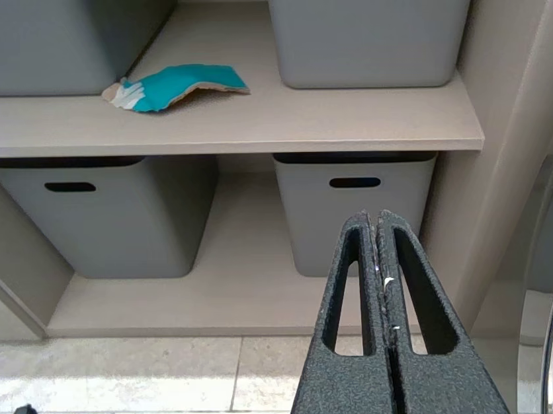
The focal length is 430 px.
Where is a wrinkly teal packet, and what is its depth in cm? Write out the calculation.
Location: (147, 94)
Edges: (106, 99), (236, 74)
Span in the image = √((236 − 106)² + (99 − 74)²) = 132 px
Real span ≈ 17.6 cm
Distance = focal length × real span / span in the image = 430 × 17.6 / 132 = 57.3 cm
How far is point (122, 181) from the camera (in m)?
0.666
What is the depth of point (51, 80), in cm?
55.1
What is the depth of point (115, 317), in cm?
81.6
